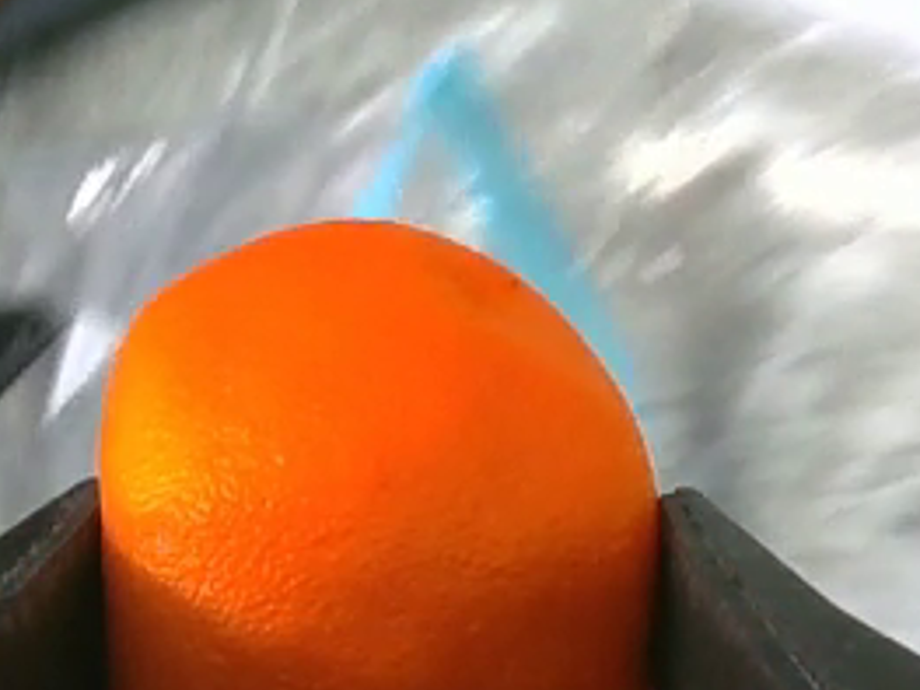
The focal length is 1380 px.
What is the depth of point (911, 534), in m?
0.28
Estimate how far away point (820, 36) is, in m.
0.29
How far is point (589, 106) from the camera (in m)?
0.33
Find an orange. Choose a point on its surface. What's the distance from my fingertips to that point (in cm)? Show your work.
Where the fingertips would meet: at (386, 521), depth ≈ 14.9 cm
Orange: at (383, 488), depth ≈ 12.2 cm
Ahead = object depth − fingertip depth = 12.2 − 14.9 = -2.7 cm
Right of the fingertips ≈ 0.1 cm
Down from the fingertips ≈ -0.6 cm
Total distance = √(ahead² + right² + down²) = √((-2.7)² + 0.1² + (-0.6)²) = 2.8 cm
